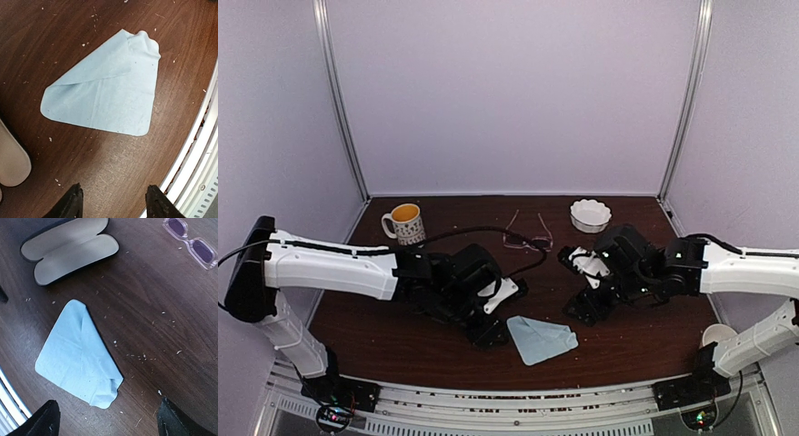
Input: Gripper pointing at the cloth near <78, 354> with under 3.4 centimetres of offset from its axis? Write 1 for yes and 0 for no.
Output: 0
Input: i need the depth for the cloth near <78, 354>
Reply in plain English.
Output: Roughly 22.8 centimetres from the viewpoint.
